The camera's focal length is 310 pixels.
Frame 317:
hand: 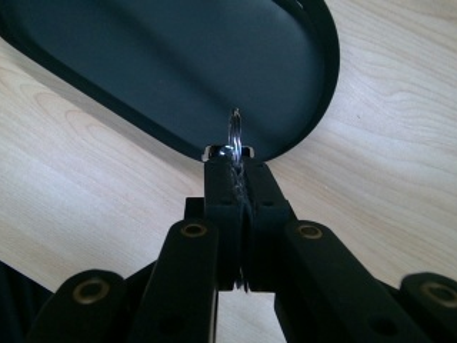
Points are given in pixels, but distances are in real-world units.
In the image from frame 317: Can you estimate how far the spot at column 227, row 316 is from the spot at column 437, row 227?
189 mm

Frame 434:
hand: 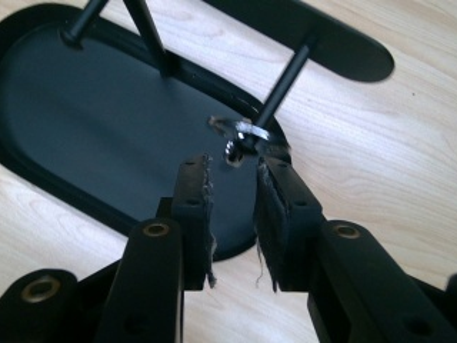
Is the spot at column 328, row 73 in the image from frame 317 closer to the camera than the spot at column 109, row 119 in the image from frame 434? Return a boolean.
true

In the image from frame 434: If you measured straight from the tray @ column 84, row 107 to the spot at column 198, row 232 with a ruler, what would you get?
256 mm

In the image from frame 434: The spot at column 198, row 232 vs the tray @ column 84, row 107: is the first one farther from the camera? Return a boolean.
false

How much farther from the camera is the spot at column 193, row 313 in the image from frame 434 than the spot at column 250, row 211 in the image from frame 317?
203 mm

